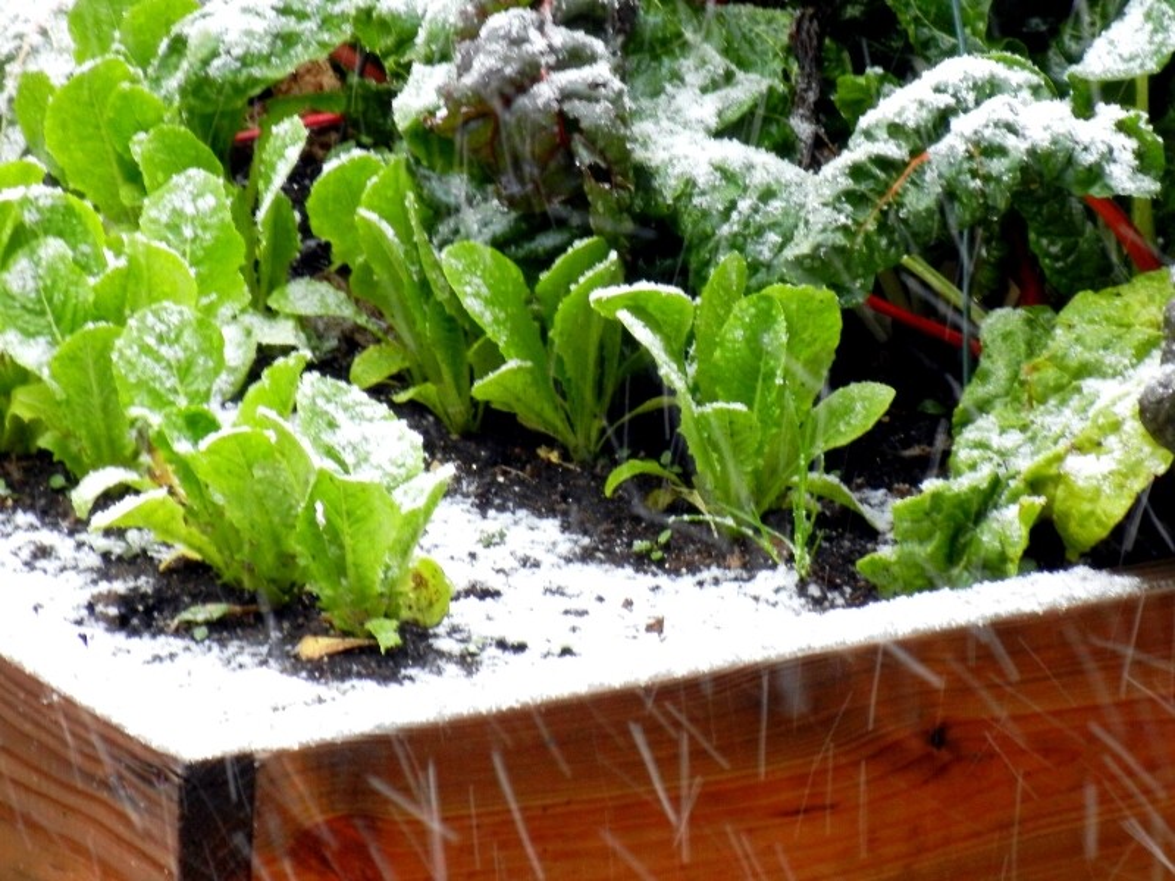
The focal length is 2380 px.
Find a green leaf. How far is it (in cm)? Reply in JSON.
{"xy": [586, 357], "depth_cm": 136.0}
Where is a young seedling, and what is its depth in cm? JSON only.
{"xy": [748, 395], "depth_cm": 127.4}
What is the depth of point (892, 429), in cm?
144.0
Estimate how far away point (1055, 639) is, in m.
1.146
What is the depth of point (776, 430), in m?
1.272
